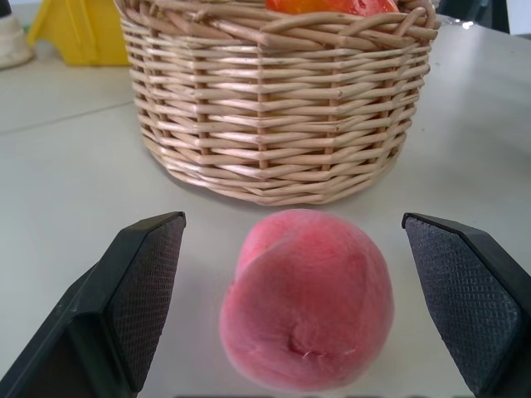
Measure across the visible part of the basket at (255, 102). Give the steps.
Physical span ≈ 16.9 cm
Edges: (135, 102), (415, 102)
Apparent span = 415 - 135 = 280 px
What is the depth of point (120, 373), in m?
0.064
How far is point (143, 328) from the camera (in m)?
0.071
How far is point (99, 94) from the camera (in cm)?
30.9
